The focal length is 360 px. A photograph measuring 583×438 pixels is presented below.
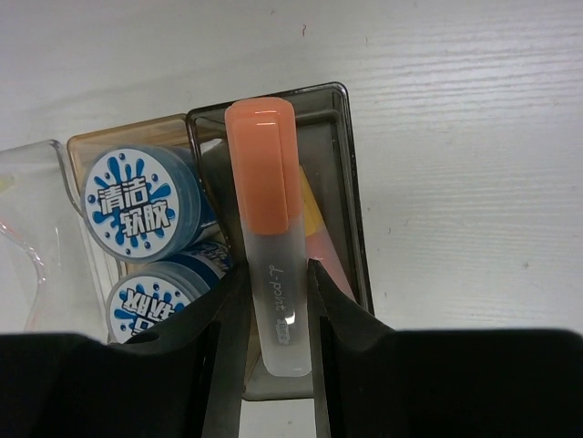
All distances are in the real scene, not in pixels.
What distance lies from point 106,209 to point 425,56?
0.662 ft

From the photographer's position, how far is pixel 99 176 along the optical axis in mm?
190

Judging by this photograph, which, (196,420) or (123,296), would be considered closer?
(196,420)

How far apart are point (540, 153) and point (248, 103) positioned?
0.183m

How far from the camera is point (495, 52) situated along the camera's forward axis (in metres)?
0.203

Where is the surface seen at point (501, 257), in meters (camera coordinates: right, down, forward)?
(0.130, 0.023, 0.223)

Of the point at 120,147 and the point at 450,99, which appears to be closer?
the point at 120,147

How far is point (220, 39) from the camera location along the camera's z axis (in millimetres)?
235

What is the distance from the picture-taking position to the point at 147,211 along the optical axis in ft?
0.614

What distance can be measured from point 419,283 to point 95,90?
0.267 m

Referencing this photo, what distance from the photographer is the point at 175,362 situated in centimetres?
5.0

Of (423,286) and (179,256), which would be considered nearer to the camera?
(179,256)

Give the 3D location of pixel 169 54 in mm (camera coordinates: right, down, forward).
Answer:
(-84, -114, 244)

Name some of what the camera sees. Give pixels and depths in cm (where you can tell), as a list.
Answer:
- orange marker (264, 173): 12.1 cm
- grey bin (344, 182)

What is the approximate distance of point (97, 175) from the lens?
191mm

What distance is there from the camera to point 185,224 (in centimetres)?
18.7

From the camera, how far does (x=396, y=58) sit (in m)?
0.214

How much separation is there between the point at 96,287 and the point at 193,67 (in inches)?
7.58
